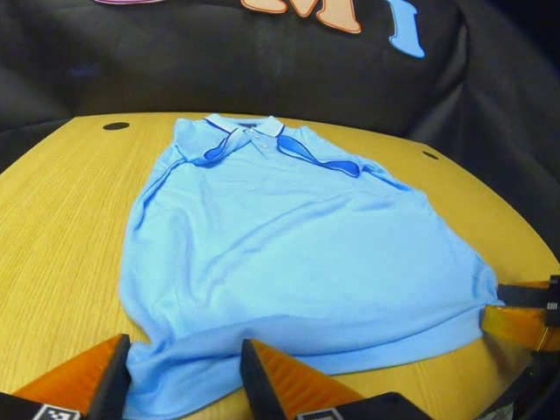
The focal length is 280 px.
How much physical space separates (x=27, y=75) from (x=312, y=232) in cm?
71.3

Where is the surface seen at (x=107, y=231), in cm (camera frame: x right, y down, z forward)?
(-14.4, 1.9, 20.1)

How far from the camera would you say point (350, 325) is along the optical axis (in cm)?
17.1

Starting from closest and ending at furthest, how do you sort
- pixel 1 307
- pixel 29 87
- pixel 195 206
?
1. pixel 1 307
2. pixel 195 206
3. pixel 29 87

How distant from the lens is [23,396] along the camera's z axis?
0.140 ft

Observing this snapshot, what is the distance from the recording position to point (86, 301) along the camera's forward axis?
13.8 centimetres

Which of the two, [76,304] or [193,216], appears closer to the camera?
[76,304]

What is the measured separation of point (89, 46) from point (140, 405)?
72.3 cm

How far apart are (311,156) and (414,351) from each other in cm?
33.6

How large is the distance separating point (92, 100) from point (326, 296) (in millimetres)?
668

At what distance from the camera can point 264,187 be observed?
319 mm

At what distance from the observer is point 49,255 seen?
0.521ft

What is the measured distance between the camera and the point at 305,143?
503 millimetres

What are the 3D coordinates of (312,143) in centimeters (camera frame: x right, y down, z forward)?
(6.5, -13.8, 50.5)

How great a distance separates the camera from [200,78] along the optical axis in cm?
56.5

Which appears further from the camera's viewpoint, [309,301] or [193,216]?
[193,216]

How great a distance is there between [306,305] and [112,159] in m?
0.323

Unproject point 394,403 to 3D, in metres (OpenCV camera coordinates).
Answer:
(0.049, 0.073, 0.072)

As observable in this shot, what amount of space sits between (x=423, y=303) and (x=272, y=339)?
14.2 centimetres

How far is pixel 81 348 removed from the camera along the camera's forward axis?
10.9 centimetres

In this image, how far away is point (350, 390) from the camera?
90mm

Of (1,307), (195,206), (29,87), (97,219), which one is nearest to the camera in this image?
(1,307)
